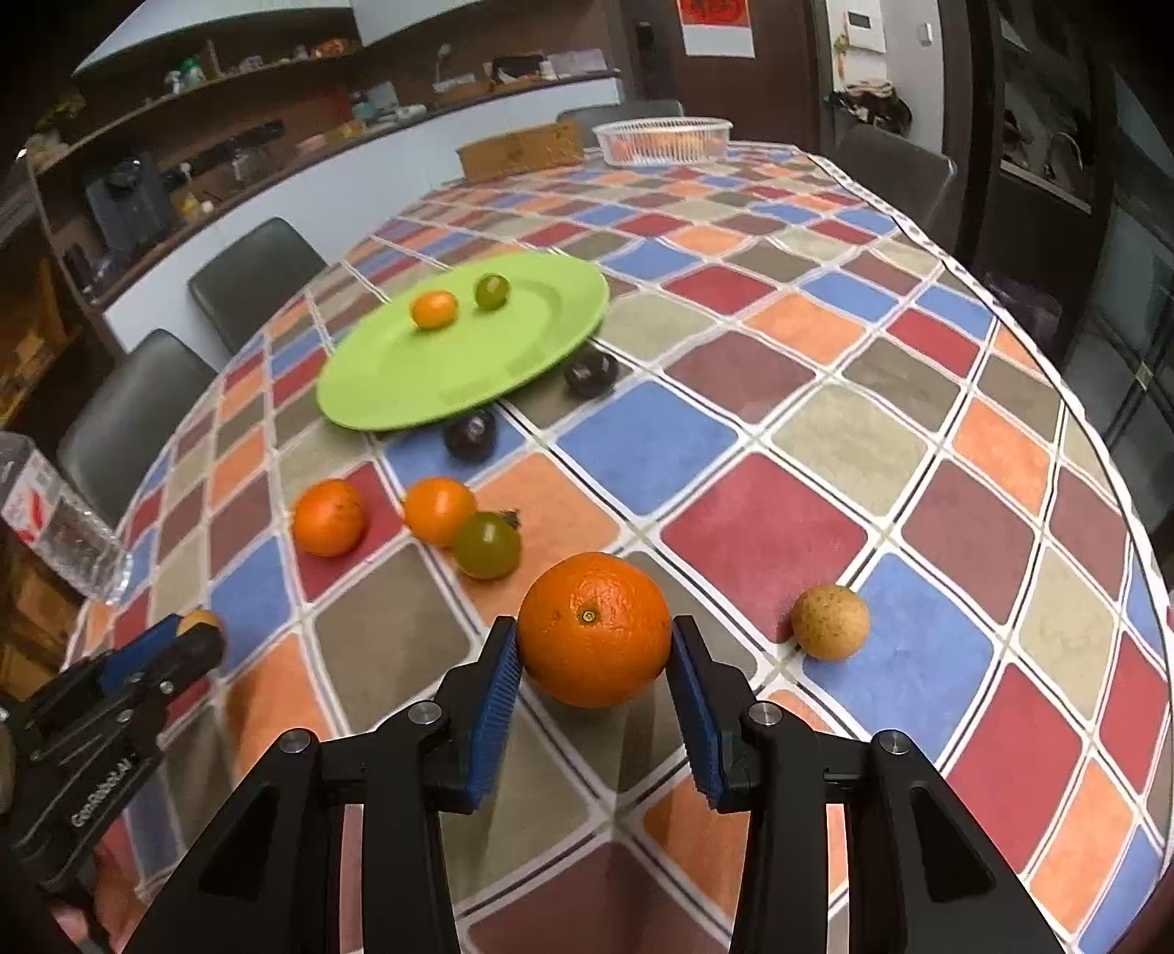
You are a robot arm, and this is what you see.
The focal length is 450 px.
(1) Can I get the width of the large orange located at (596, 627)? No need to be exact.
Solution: Close to 0.04 m.
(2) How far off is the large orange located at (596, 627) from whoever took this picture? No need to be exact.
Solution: 0.10 m from the camera.
